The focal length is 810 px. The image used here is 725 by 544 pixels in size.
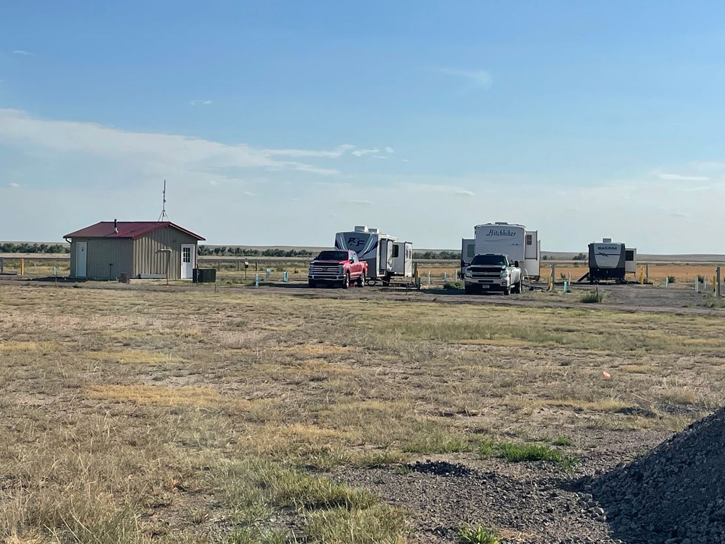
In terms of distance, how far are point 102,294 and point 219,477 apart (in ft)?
81.8

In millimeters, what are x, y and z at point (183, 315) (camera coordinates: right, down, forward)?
(-4784, 1172, 21594)

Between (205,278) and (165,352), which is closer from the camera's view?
(165,352)

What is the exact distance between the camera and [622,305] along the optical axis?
28641 mm

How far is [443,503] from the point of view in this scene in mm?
5801

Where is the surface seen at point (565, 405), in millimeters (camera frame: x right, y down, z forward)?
(2535, 1668, 10047)

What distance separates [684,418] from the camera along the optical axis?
9141 mm

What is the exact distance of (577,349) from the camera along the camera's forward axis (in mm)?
15859

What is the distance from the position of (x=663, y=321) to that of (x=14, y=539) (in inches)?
795

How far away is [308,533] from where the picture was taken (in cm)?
518

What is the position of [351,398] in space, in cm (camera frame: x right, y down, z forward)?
(-14, 160, 1021)

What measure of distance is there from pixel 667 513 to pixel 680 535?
1.11 feet

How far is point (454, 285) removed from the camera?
39.7 m

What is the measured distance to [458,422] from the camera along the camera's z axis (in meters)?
8.98

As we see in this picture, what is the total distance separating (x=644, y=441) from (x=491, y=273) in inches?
1001

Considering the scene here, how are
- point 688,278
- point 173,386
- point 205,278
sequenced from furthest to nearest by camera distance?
point 688,278 > point 205,278 > point 173,386

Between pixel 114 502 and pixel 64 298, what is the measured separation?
916 inches

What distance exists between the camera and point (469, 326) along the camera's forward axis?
19.1 m

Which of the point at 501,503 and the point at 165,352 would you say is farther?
the point at 165,352

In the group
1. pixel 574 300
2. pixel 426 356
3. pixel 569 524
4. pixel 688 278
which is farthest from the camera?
pixel 688 278

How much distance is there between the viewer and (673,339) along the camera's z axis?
17219mm

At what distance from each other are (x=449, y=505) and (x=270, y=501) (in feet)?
4.22

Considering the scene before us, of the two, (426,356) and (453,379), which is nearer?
(453,379)
